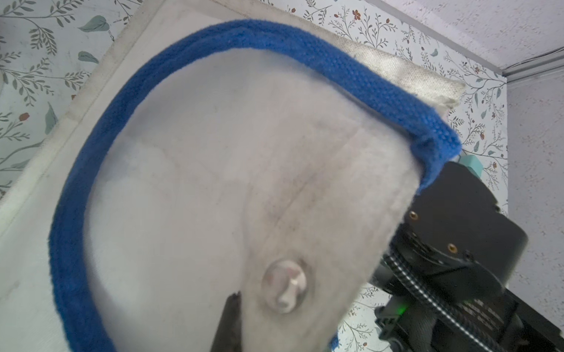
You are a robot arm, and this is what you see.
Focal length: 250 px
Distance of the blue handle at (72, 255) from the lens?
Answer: Close to 0.111 m.
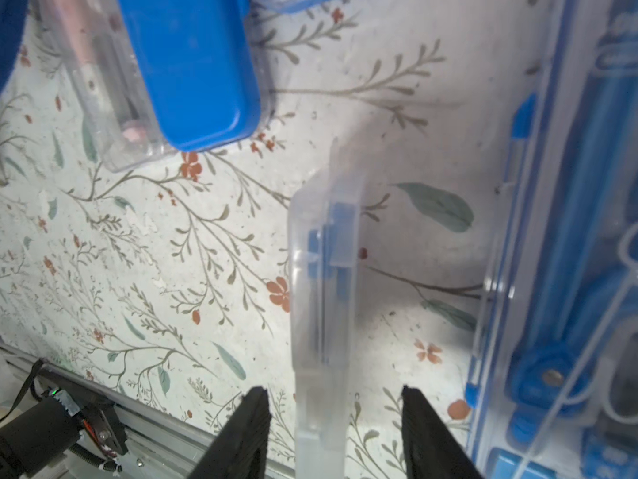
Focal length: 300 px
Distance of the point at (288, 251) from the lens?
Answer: Close to 0.135 m.
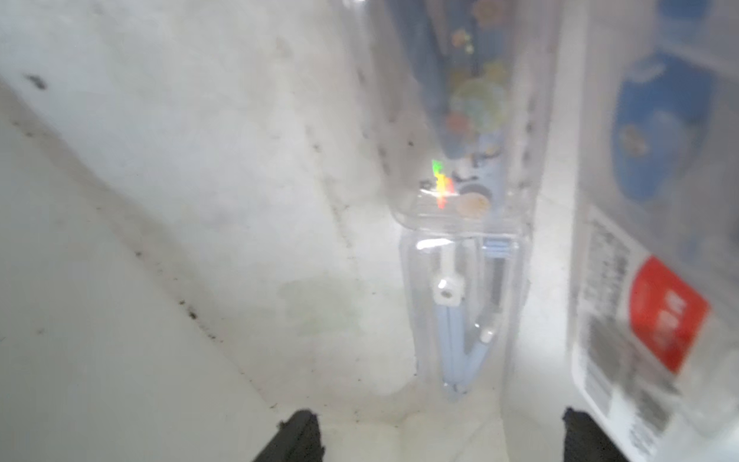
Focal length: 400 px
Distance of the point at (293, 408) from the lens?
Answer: Close to 0.223 m.
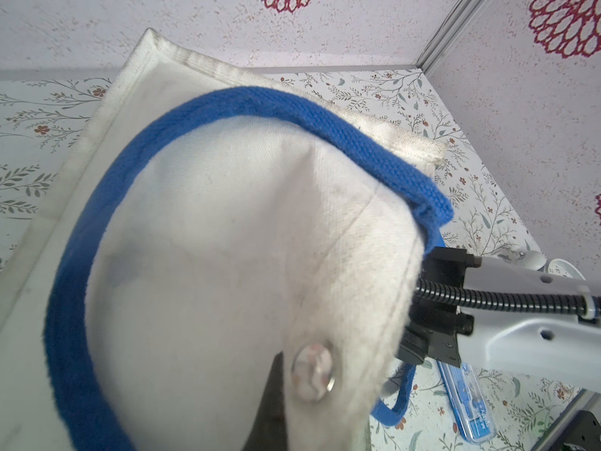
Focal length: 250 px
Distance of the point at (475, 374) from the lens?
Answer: Close to 0.377 m.
